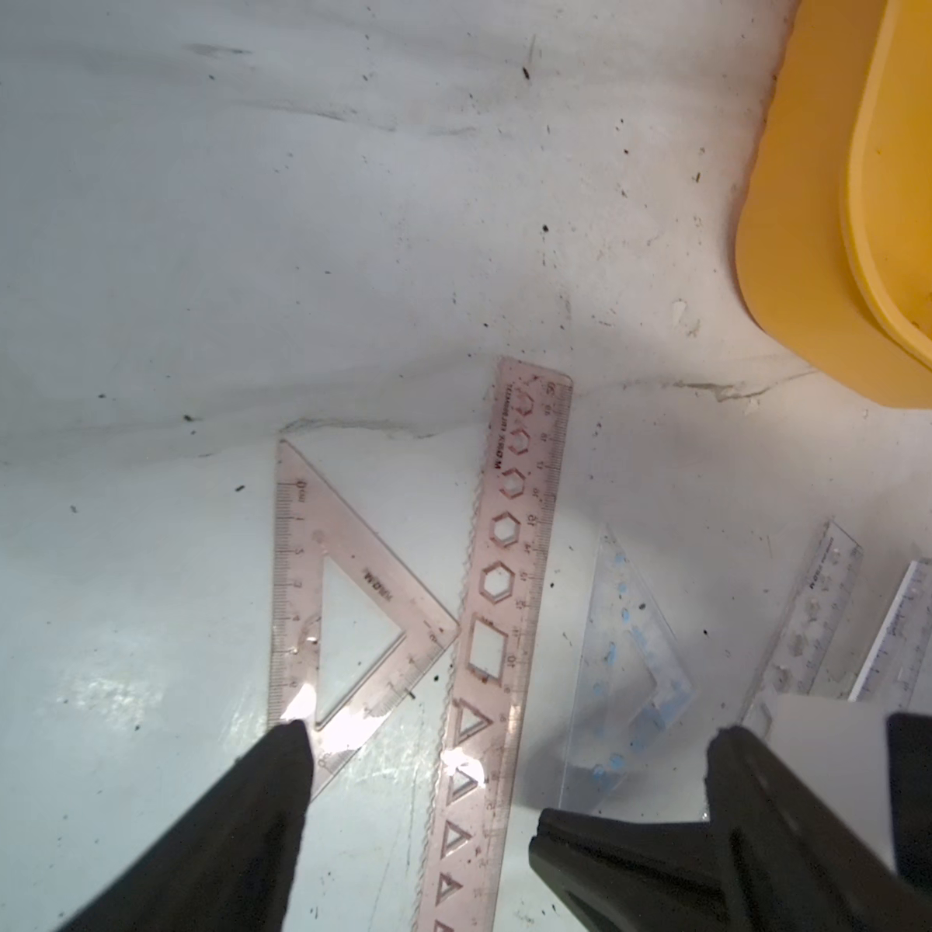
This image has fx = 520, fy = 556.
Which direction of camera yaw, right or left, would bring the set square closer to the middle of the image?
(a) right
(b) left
(b)
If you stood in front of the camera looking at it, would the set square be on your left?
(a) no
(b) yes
(a)
